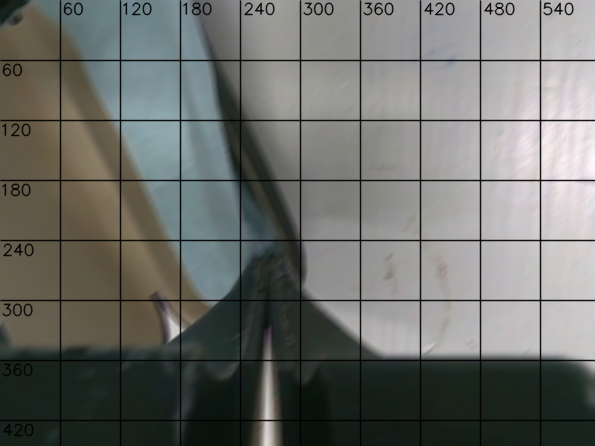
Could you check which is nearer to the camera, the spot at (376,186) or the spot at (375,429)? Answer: The spot at (375,429)
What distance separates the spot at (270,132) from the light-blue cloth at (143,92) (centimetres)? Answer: Approx. 5 cm
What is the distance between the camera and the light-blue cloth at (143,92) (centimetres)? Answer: Approx. 16 cm
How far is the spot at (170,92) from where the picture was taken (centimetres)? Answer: Approx. 15 cm
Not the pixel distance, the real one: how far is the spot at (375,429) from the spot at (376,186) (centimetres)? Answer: Approx. 14 cm
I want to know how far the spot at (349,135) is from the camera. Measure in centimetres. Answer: Approx. 16 cm
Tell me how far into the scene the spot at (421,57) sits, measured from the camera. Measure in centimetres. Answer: Approx. 15 cm
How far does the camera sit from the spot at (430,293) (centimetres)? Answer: Approx. 17 cm
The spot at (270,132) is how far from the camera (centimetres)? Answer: Approx. 17 cm
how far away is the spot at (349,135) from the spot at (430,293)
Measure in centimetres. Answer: Approx. 6 cm
